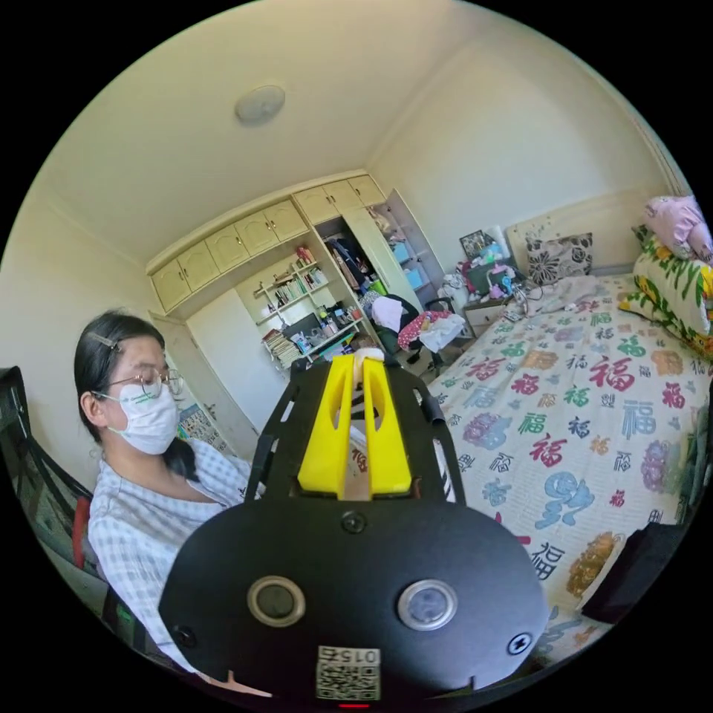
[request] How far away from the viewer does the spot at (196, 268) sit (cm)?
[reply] 182.6
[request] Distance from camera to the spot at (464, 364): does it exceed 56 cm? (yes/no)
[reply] yes
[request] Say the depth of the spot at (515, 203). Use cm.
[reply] 121.1
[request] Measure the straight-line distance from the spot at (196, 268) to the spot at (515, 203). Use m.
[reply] 3.337
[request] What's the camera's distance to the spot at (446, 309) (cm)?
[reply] 176.1
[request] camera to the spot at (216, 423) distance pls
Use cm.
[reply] 173.2
